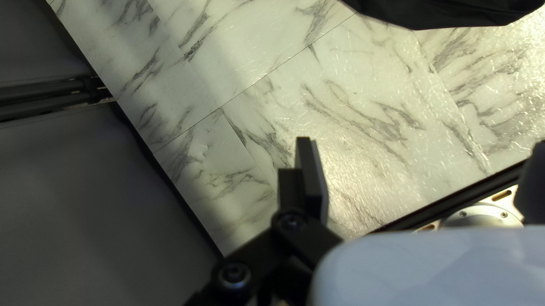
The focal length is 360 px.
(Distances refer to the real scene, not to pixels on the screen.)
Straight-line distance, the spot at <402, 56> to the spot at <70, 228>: 510 mm.
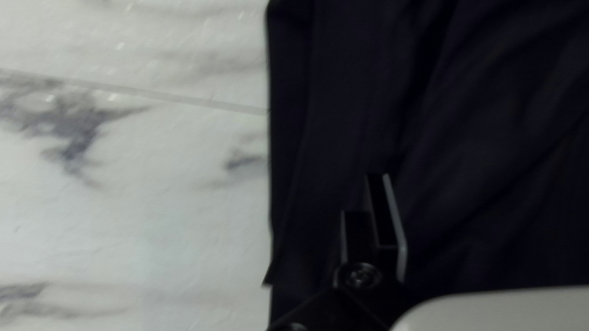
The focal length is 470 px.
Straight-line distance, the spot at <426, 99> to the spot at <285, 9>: 75 mm.
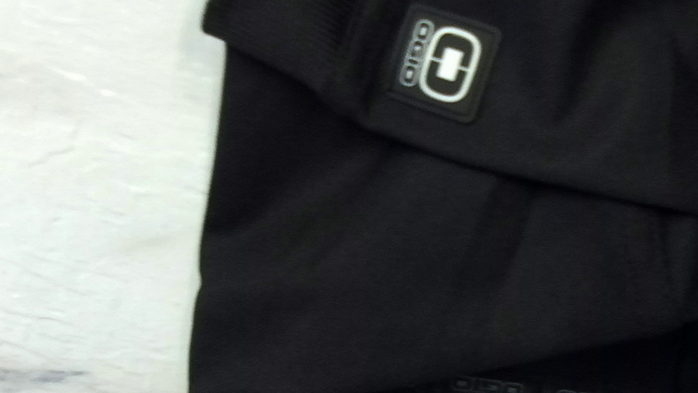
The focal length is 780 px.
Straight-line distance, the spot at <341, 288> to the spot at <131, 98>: 71 mm.
